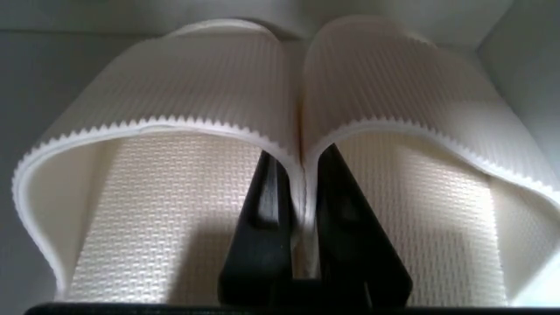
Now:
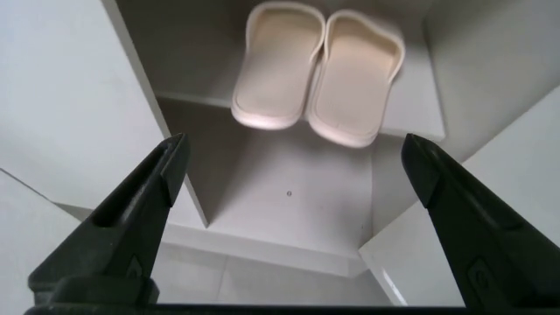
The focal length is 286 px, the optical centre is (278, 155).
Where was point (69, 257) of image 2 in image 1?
on the gripper
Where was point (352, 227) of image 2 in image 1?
out of view
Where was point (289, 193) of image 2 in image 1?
out of view
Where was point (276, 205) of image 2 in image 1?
out of view
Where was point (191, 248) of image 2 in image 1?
out of view
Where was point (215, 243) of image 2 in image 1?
out of view
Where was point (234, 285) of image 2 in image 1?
out of view
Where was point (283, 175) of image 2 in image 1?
out of view
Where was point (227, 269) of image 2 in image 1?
out of view
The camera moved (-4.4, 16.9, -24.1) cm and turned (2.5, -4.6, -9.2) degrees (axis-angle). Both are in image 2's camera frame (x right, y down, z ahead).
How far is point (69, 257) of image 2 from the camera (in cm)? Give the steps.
In image 1: it moves with the camera, so can't triangulate
Depth: about 7.5 cm
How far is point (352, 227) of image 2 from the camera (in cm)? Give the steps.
In image 1: out of view, so can't triangulate
Depth: about 52.2 cm
